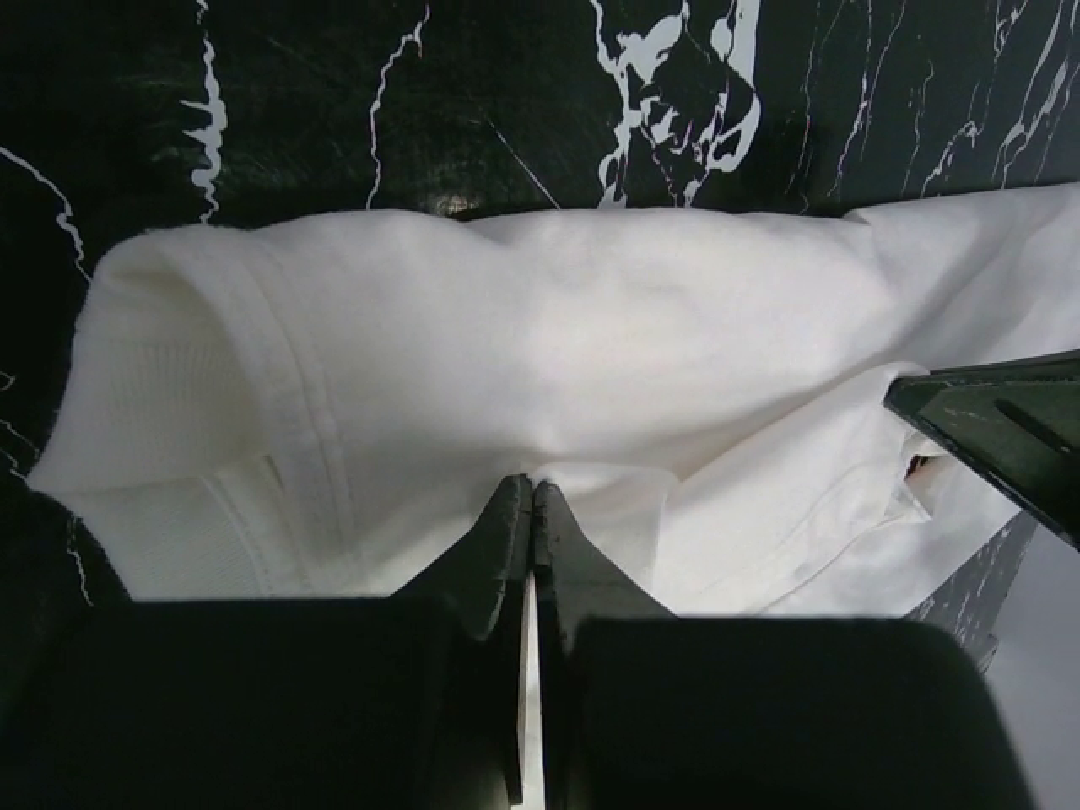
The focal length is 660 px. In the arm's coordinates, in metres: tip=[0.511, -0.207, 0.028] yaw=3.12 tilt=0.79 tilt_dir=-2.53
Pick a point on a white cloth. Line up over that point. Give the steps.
White cloth: at (301, 400)
Where the gripper would land: (501, 474)
Error right in the picture ≈ -0.052 m
Error up in the picture ≈ 0.042 m
Picture right, in the arm's axes = (cos(yaw), sin(yaw)) = (cos(3.12), sin(3.12)) = (-1.000, 0.022)
Picture up, in the arm's axes = (-sin(yaw), cos(yaw)) = (-0.022, -1.000)
Move = error right · picture right + error up · picture up = -0.052 · (-1.000, 0.022) + 0.042 · (-0.022, -1.000) = (0.051, -0.043) m
Target = tip + move = (0.511, -0.207) + (0.051, -0.043) = (0.562, -0.250) m
Length of the move = √(0.051² + (-0.043)²) = 0.067 m
Lined up already (within 0.02 m)? 0.067 ≥ 0.02, so no
